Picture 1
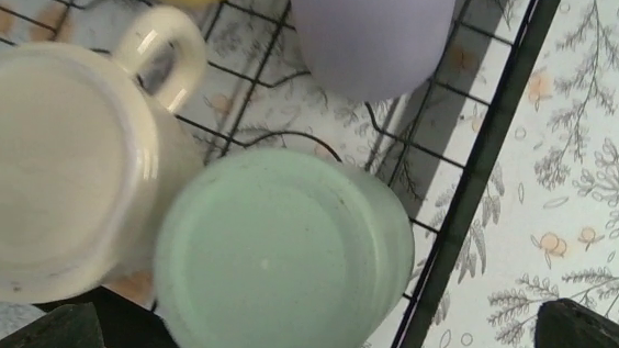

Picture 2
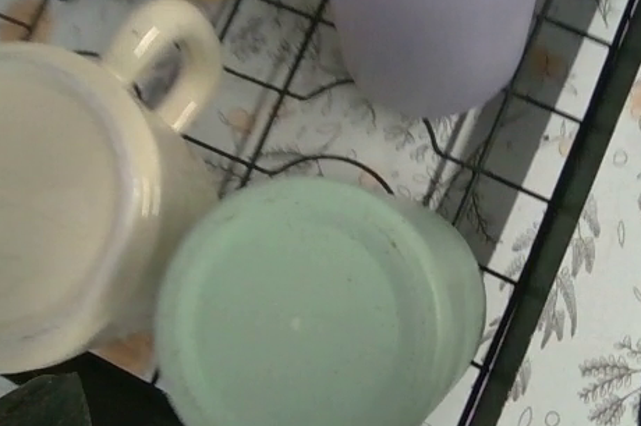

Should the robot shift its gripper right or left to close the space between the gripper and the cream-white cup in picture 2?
Left.
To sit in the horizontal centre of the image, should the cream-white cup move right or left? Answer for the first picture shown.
Right.
